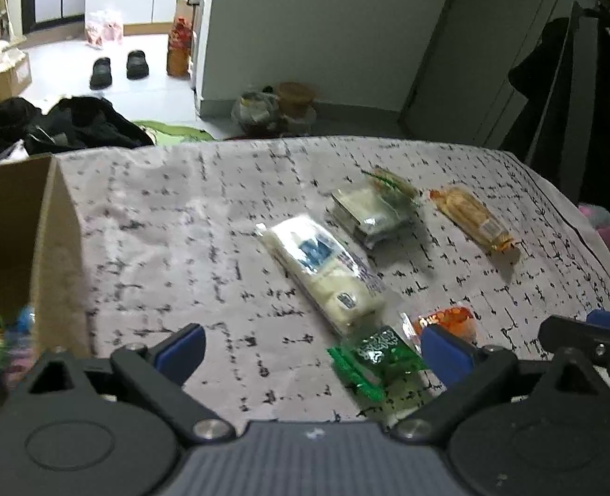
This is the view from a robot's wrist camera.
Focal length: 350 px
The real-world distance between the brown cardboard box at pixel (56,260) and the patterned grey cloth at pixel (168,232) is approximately 130 mm.
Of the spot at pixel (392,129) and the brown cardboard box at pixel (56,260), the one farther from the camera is the spot at pixel (392,129).
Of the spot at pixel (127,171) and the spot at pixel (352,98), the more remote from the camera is the spot at pixel (352,98).
